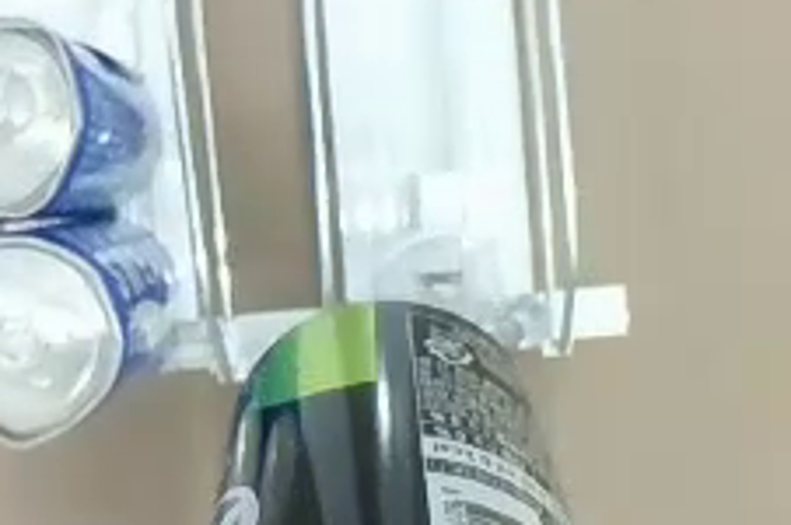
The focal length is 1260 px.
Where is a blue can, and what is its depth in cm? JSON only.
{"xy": [36, 320], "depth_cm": 29.5}
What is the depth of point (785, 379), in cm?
44.8
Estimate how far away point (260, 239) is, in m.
0.430
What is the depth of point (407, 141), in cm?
42.4
